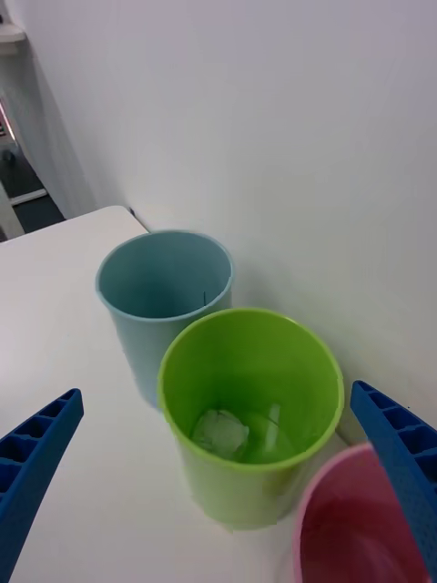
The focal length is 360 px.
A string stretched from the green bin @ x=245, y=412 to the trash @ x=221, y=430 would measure 4.9 centimeters.
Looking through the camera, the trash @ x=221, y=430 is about 47.6 centimeters away.
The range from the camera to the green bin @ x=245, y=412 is 50.8 centimeters.
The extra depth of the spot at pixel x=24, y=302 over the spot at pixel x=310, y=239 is 28.8 centimeters.
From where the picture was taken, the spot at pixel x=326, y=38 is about 29.9 centimeters away.
